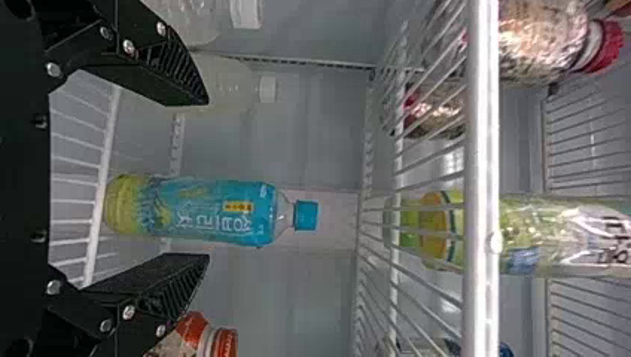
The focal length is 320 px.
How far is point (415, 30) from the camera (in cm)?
30.7
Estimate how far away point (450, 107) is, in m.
0.363
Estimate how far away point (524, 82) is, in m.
0.238
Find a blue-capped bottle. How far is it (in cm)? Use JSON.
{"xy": [212, 213], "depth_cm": 30.3}
